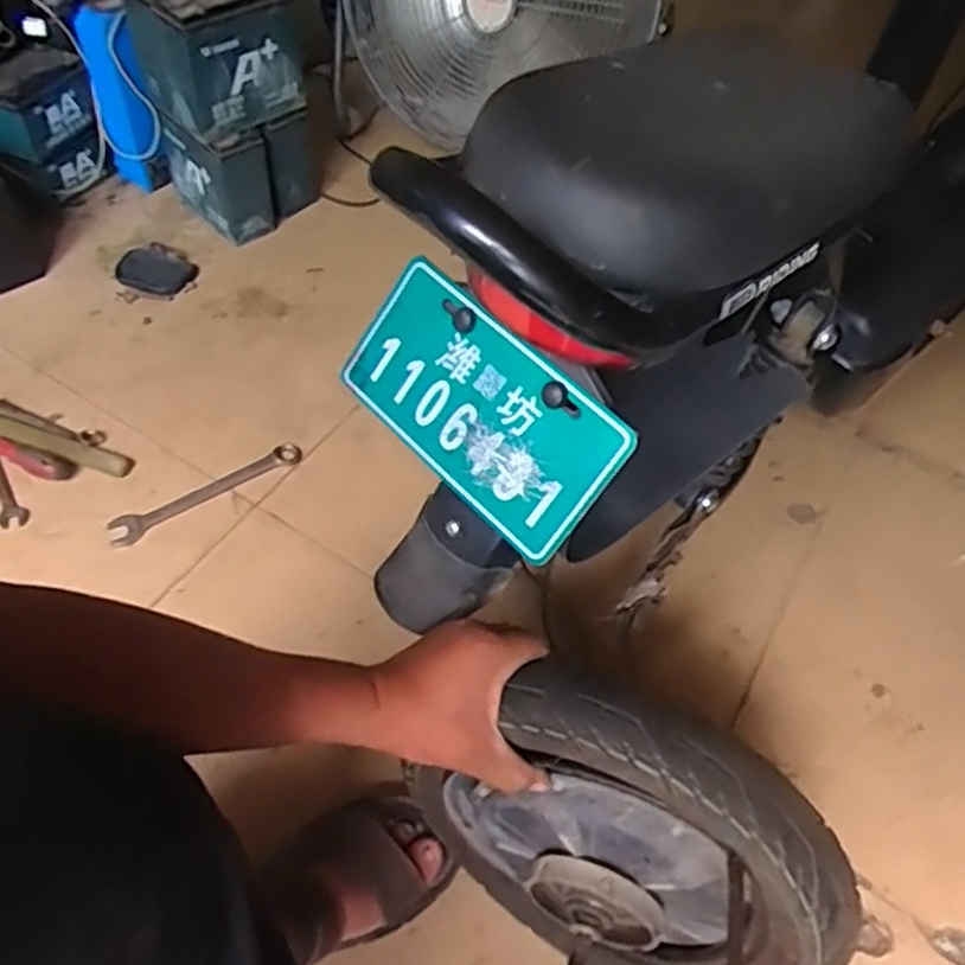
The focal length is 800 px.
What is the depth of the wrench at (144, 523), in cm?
98.1
